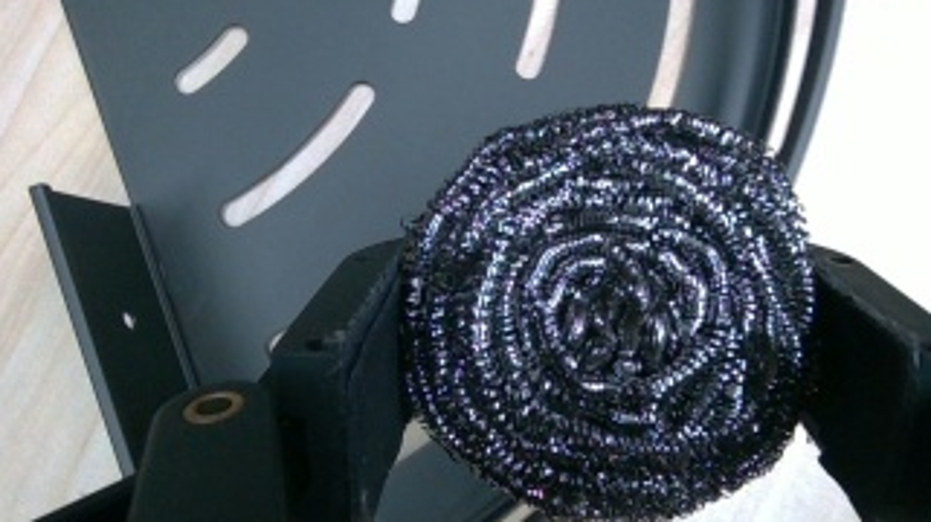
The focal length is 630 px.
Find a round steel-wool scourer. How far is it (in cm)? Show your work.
Position in the image: (610, 268)
Edges: (407, 317), (810, 317)
Size in the image = 810 - 407 = 403 px
Real size ≈ 5.3 cm
Depth = focal length * real size / size in the image = 630 * 5.3 / 403 = 8.3 cm
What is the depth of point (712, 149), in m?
0.078
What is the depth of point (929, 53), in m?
0.191
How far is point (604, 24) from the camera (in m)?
0.187
